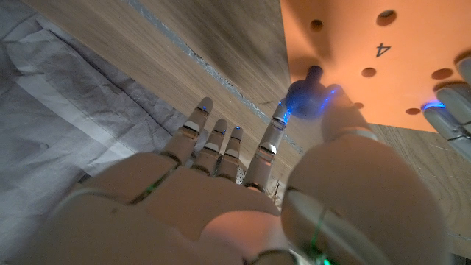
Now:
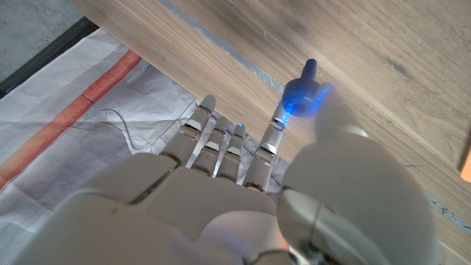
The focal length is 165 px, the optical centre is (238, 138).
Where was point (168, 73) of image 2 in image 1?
out of view
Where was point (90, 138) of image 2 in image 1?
out of view
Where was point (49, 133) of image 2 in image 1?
out of view
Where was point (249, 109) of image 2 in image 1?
[105, 30]
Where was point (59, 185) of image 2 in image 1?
out of view
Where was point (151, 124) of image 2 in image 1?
out of view
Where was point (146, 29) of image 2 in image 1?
out of view
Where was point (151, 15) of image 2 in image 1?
out of view
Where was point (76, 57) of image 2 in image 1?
out of view
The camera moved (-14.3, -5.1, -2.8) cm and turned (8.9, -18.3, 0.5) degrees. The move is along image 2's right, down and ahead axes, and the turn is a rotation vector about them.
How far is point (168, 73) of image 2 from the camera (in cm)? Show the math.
Match in image 1: out of view, so can't triangulate
Estimated depth ≈ 44.8 cm
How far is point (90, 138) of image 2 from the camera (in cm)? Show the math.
Match in image 1: out of view, so can't triangulate
Estimated depth ≈ 40.4 cm
